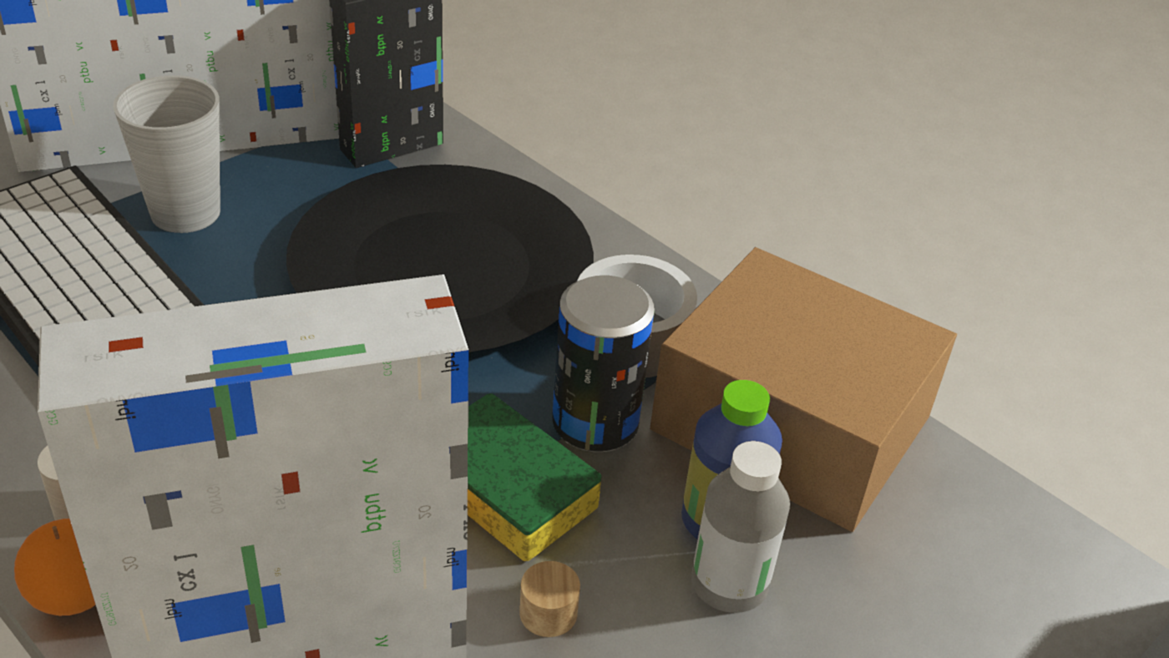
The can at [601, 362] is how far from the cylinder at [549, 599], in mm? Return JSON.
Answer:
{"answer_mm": 169}
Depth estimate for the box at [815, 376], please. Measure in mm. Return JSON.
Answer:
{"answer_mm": 910}
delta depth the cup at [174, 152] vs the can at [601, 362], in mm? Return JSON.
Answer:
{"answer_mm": 164}
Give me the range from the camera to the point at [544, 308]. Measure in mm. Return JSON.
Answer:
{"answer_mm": 1059}
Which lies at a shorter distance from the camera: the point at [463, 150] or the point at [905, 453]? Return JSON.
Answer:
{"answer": "point at [905, 453]"}
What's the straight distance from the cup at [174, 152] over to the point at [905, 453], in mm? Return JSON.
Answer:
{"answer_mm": 632}
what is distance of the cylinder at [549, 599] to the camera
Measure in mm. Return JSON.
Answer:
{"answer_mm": 823}
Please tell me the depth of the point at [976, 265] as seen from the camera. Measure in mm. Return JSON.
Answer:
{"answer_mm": 2478}
